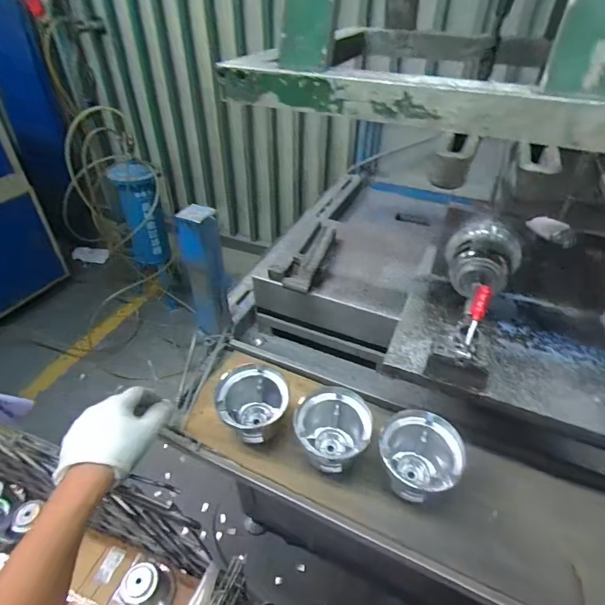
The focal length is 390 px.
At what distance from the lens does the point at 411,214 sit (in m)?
1.115

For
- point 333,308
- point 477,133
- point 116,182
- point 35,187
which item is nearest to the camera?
point 477,133

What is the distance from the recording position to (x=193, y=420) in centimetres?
54.6

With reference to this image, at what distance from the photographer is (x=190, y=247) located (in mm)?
535

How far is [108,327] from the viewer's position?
166.4 cm

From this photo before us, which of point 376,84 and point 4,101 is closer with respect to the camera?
point 376,84

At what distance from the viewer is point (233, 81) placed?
0.410 meters

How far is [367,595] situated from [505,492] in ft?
2.432

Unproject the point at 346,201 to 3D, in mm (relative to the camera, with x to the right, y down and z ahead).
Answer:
(121, -275, 1065)

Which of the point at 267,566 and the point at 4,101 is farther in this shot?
the point at 4,101

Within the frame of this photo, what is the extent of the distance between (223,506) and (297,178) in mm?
1228

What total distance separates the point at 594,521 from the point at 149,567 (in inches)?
26.85

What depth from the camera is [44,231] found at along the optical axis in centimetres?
154.8

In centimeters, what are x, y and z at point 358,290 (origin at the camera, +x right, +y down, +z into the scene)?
(9.4, -2.0, 65.4)

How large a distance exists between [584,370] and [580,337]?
5.8 cm

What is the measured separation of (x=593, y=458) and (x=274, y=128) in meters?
1.429

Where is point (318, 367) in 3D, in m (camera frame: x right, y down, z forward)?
(0.028, 0.113, 0.687)

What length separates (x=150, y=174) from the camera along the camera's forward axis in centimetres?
148.5

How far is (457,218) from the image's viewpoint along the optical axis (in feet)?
1.754

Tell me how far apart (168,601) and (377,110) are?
86.1 cm

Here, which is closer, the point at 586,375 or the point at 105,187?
the point at 586,375

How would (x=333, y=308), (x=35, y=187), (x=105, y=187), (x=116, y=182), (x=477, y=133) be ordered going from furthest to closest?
1. (x=105, y=187)
2. (x=35, y=187)
3. (x=116, y=182)
4. (x=333, y=308)
5. (x=477, y=133)

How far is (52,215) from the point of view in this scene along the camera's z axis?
1.597 meters
